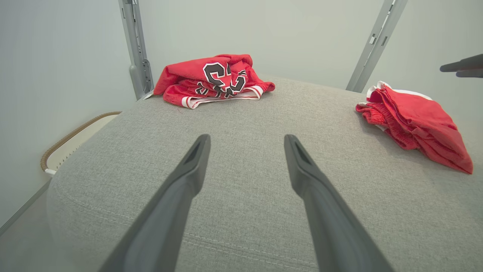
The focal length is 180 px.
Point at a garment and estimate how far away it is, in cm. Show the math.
Location: (217, 78)
Endpoints: (154, 89), (256, 74)
Span in pixels = √((256 - 154)² + (89 - 74)²) = 103 px
True span ≈ 22.0 cm
Depth = focal length × true span / span in pixels = 180 × 22.0 / 103 = 38.4 cm
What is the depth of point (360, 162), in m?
0.279
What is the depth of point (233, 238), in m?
0.205
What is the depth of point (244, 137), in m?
0.298
